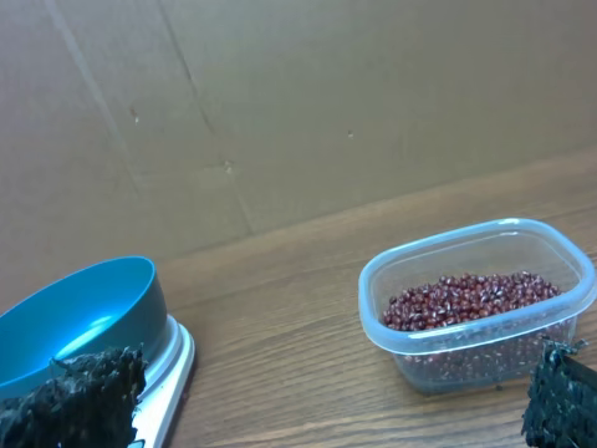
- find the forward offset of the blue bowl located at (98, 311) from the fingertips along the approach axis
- ~27.6 centimetres
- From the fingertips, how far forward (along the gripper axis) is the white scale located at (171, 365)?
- ~20.5 centimetres
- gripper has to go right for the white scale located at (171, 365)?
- No
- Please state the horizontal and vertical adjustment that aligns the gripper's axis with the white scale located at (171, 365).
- Left 15.5 centimetres, then down 19.9 centimetres
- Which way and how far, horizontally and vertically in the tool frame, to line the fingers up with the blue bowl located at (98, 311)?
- Left 26.0 centimetres, then down 19.3 centimetres
